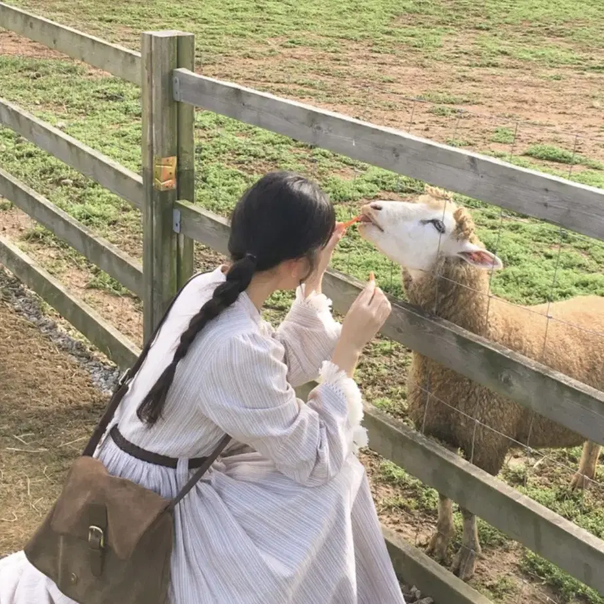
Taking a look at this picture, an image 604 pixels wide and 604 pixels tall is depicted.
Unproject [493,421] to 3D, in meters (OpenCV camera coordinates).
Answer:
(0.76, 0.47, 3.43)

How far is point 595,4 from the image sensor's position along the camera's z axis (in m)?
17.5

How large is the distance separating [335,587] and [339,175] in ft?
17.7

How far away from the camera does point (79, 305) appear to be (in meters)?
4.82

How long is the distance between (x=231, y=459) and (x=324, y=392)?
38 centimetres

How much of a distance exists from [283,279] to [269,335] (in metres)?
0.28

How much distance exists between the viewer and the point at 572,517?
3889 millimetres

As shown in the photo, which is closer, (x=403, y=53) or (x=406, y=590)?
(x=406, y=590)

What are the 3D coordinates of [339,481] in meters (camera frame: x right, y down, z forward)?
(0.11, 0.50, 2.40)

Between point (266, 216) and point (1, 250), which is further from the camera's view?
point (1, 250)

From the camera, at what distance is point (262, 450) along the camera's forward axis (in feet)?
7.47

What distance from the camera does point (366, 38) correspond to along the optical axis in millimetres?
14477

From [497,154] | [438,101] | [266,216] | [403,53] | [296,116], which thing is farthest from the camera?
[403,53]

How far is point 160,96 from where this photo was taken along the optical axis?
3.61 metres

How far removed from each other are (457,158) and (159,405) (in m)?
1.14

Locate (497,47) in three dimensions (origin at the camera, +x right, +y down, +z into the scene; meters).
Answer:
(3.19, -4.16, 14.20)

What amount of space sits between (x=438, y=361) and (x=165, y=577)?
1136mm

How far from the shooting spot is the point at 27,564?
8.59 ft

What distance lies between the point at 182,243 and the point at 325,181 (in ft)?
11.5

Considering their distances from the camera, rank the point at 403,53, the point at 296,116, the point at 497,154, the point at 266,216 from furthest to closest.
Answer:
the point at 403,53
the point at 497,154
the point at 296,116
the point at 266,216

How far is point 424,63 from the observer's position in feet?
42.4

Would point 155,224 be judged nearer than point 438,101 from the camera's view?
Yes

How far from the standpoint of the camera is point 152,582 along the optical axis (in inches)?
88.2
